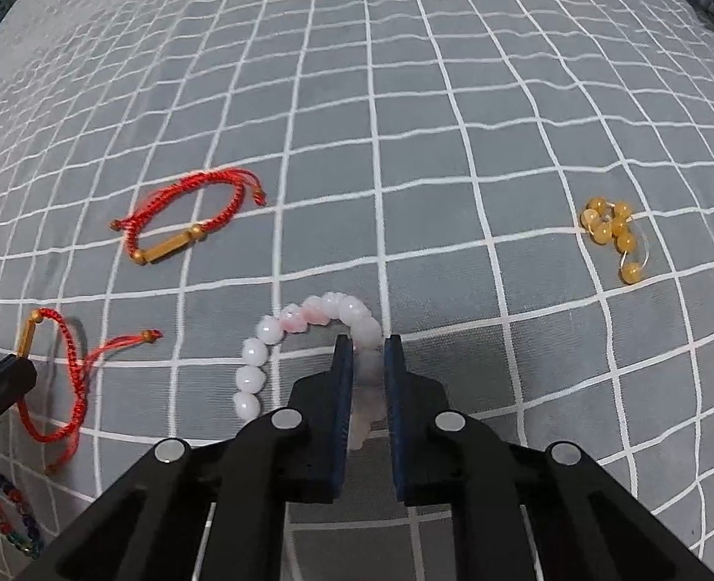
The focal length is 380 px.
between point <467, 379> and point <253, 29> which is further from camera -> It would be point <253, 29>.
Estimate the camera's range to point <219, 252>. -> Its depth is about 7.0 inches.
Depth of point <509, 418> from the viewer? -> I'd say 5.3 inches.
